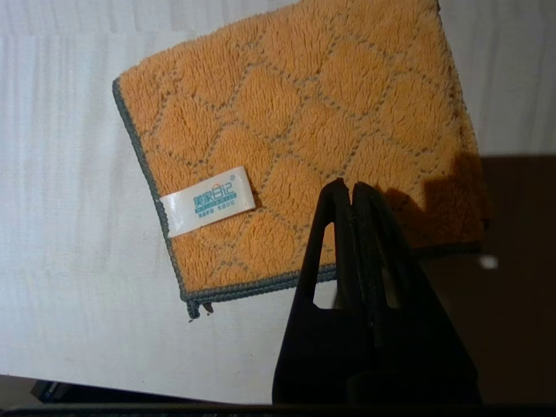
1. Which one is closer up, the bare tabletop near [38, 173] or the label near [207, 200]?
That's the label.
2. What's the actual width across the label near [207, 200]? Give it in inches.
Probably around 0.9in.
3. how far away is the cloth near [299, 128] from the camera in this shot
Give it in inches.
7.1in, roughly.
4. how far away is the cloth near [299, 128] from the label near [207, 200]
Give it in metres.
roughly 0.059m
